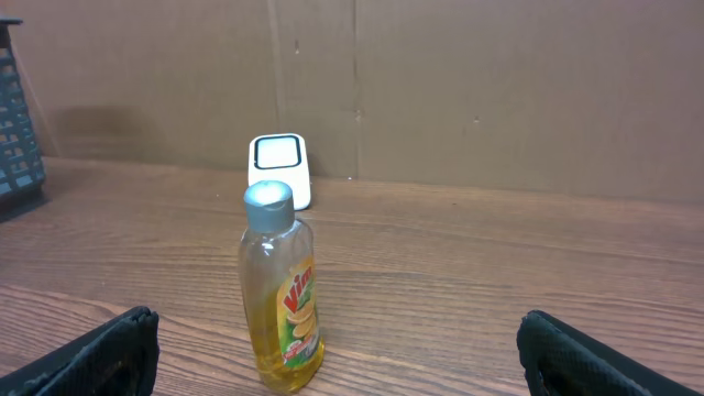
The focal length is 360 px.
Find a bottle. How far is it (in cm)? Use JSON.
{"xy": [277, 268], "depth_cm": 23.3}
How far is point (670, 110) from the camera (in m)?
0.49
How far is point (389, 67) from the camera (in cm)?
56.2
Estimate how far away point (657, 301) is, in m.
0.35
